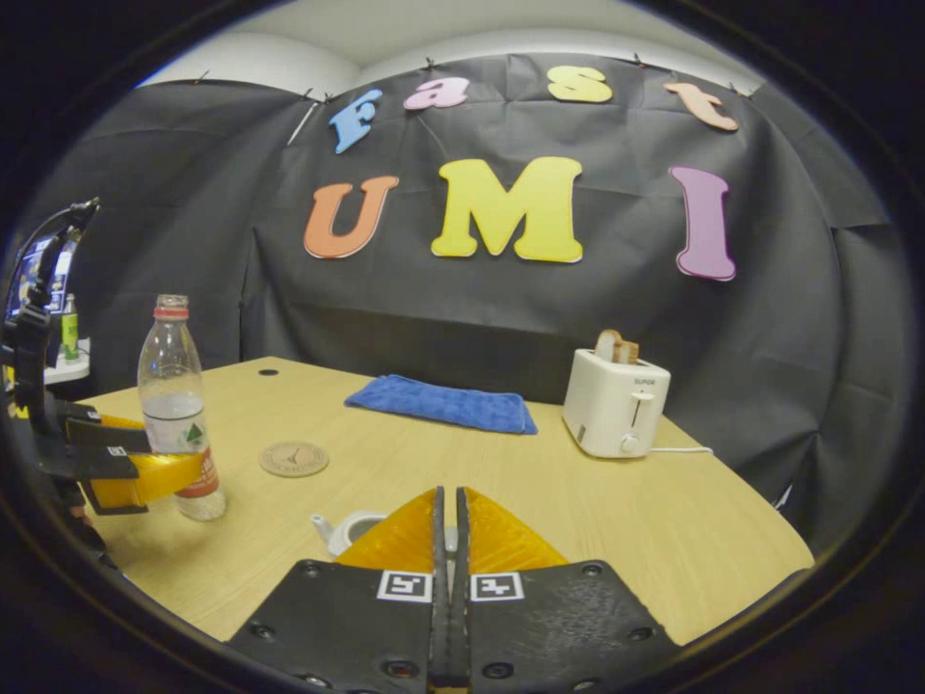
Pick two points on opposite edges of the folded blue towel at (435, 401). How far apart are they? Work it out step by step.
Physical span ≈ 35.2 cm
Opposite edges: (361, 390), (530, 417)
Span in the image = √((530 − 361)² + (417 − 390)²) = 171 px
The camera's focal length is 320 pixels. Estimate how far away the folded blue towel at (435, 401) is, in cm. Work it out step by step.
Depth = focal length × physical span / span in the image = 320 × 35.2 / 171 = 65.9 cm
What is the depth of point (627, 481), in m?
0.372
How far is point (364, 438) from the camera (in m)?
0.469
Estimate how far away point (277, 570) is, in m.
0.179
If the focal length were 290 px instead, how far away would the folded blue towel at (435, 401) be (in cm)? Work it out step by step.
Depth = focal length × physical span / span in the image = 290 × 35.2 / 171 = 59.7 cm
